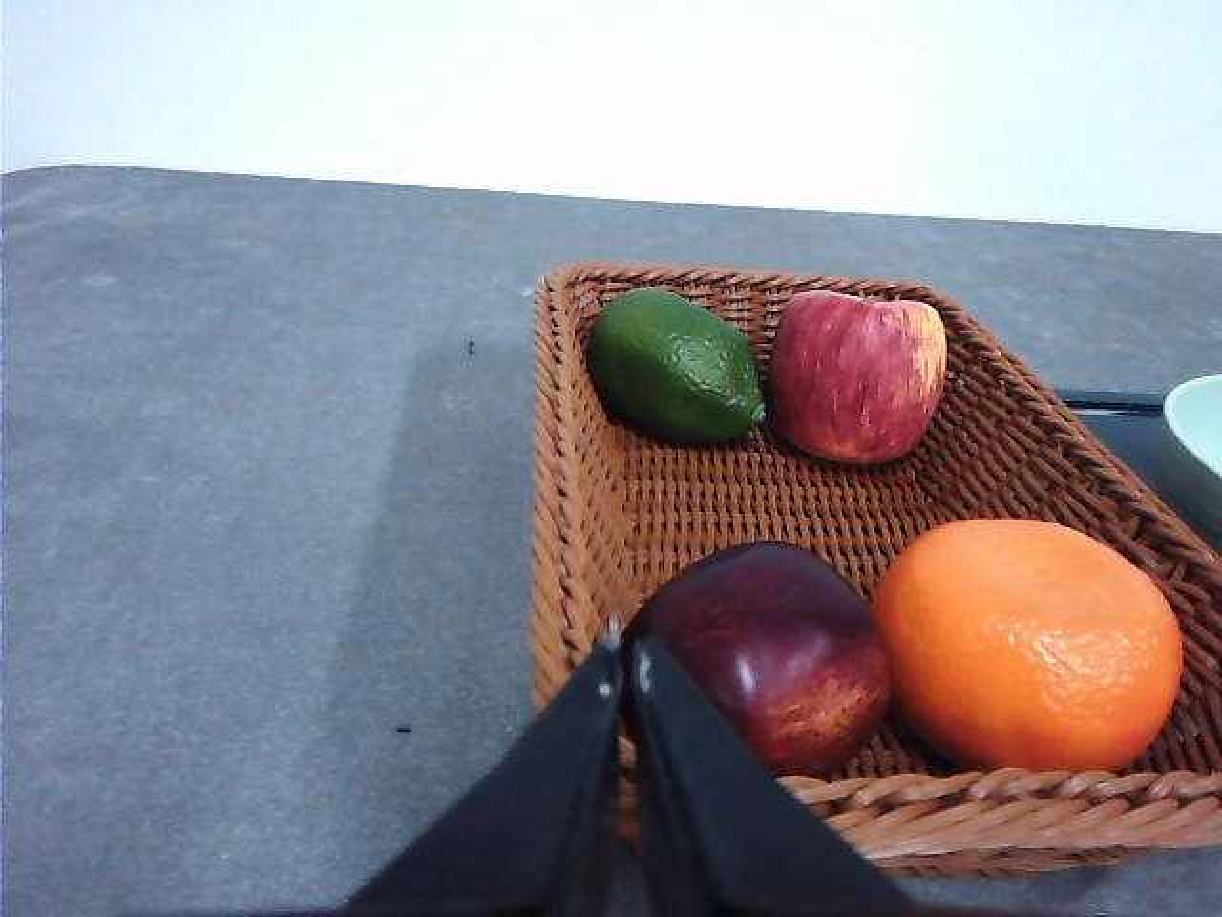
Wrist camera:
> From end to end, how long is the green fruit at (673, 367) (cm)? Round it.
8
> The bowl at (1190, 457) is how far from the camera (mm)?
313
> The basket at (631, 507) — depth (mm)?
336
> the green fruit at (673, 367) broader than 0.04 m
yes
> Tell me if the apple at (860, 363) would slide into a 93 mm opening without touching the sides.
yes
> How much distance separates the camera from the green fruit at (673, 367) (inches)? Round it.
14
